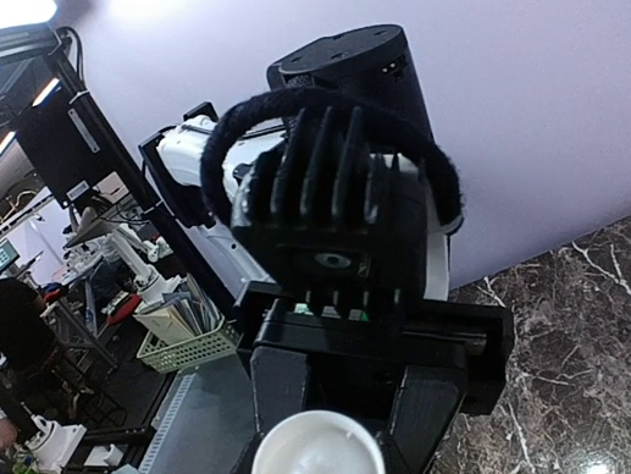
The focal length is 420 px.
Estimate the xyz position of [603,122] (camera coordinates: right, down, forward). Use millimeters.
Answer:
(459, -182, 543)

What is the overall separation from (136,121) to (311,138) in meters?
0.695

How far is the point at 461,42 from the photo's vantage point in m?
0.532

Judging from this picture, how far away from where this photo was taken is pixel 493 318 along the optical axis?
0.133 meters

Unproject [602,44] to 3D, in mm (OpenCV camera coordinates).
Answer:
(436, -293, 487)

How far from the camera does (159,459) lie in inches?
3.27

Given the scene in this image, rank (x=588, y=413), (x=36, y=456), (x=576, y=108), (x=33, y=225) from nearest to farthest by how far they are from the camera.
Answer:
(x=588, y=413) < (x=576, y=108) < (x=36, y=456) < (x=33, y=225)

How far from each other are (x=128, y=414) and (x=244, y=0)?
2.635 meters

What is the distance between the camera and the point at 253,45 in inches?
22.85

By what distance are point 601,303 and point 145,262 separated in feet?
4.263

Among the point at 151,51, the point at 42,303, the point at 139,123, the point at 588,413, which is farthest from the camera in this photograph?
the point at 42,303

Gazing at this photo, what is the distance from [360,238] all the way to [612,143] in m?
0.690

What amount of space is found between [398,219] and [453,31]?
0.567 metres

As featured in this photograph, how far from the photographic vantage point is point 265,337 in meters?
0.140

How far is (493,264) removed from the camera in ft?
2.269

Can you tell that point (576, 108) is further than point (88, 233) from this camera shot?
No

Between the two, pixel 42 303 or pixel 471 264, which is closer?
pixel 471 264

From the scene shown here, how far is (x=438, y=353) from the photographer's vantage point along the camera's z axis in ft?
0.409

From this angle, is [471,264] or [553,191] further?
[471,264]

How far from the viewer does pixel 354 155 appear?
0.237 ft

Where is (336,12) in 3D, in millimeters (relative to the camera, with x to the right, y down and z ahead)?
(29, -320, 541)

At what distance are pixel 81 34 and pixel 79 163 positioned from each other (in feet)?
0.938

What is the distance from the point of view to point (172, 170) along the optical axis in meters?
0.410
